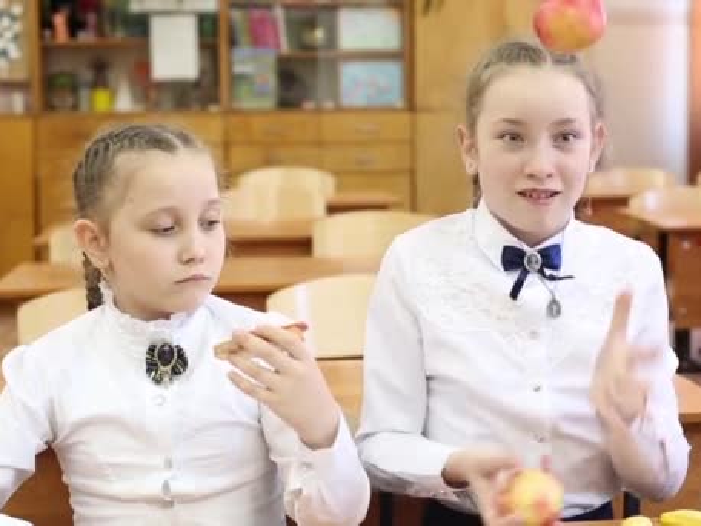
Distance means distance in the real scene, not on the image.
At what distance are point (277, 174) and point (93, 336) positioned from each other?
4501mm

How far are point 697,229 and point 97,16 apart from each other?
3939 millimetres

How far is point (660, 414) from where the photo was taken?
1.59 m

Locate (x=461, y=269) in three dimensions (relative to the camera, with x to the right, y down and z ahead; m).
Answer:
(0.16, 0.01, 1.76)

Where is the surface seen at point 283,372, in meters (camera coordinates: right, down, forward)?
(-0.07, 0.12, 1.30)

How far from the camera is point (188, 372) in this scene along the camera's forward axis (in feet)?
5.35

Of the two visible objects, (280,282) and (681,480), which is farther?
(280,282)

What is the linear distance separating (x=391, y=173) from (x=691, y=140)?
6.51ft

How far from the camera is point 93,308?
178 centimetres

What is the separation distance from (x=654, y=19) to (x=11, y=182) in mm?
4128

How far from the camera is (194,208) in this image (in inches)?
60.0

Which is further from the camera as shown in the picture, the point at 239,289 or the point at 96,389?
the point at 239,289

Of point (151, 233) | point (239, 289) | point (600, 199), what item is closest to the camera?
point (151, 233)

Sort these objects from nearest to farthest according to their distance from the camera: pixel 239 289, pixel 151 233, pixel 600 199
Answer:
1. pixel 151 233
2. pixel 239 289
3. pixel 600 199

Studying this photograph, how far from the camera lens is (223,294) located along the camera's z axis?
3.49m

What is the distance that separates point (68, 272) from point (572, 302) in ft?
7.53

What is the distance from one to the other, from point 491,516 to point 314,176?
196 inches

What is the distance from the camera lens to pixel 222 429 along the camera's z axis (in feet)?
5.31

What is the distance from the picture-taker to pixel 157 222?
5.01ft

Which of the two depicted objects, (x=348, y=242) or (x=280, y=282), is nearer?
(x=280, y=282)

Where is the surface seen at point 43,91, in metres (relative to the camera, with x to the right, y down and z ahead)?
(-1.77, -0.99, 7.07)

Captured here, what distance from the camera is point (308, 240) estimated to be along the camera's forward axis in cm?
453

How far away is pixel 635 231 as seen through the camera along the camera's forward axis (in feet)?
19.1
